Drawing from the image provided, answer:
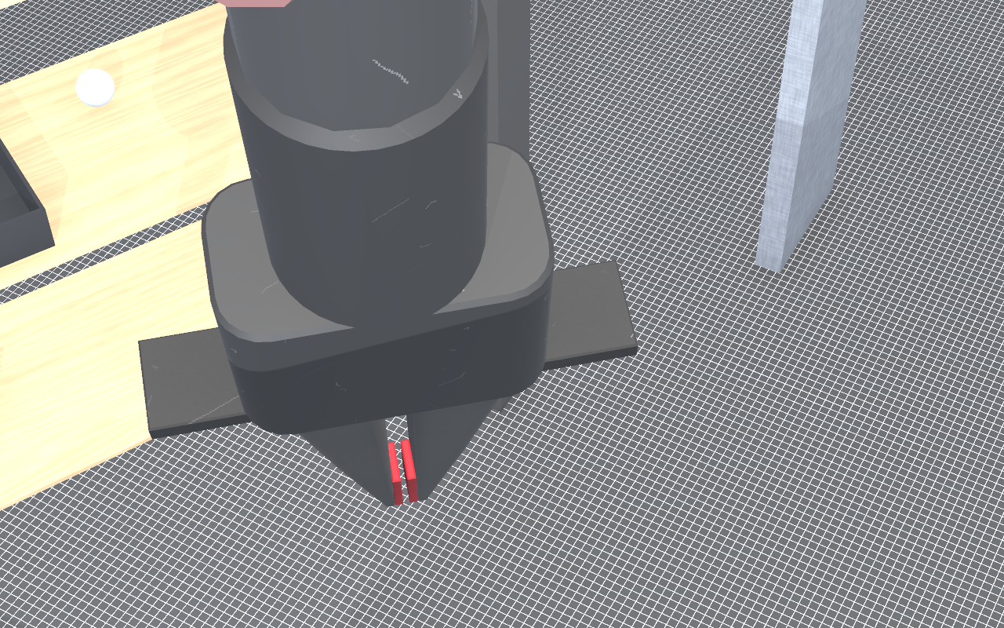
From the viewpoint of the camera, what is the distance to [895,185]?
2204 millimetres

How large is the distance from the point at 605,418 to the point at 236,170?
1.629 ft

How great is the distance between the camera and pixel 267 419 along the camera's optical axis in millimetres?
396

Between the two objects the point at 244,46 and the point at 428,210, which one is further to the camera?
the point at 428,210

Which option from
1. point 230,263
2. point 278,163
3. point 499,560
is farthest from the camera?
point 499,560

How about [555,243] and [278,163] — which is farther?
[555,243]

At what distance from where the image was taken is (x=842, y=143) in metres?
2.26

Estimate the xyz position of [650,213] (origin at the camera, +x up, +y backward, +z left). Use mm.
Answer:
(124, -2173, -184)

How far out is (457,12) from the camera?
0.28m

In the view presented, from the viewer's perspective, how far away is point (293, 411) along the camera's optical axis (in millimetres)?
391

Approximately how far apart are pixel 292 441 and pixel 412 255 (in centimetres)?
162.8

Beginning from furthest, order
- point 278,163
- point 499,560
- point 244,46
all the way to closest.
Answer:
1. point 499,560
2. point 278,163
3. point 244,46

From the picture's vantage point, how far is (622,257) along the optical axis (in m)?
2.12

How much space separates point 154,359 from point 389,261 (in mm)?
104

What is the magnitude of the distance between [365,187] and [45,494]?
1.67 meters

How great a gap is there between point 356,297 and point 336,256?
1.6cm

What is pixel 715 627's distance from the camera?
69.83 inches

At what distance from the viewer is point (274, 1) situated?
230 millimetres

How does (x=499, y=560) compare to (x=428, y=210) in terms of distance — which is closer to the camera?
(x=428, y=210)

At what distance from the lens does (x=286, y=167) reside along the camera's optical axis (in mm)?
304

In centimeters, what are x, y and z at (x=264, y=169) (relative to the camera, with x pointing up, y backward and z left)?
(2.6, -31.2, 4.2)

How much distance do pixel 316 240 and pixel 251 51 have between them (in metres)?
0.05

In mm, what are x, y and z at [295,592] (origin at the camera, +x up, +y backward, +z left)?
(-285, -1805, 212)
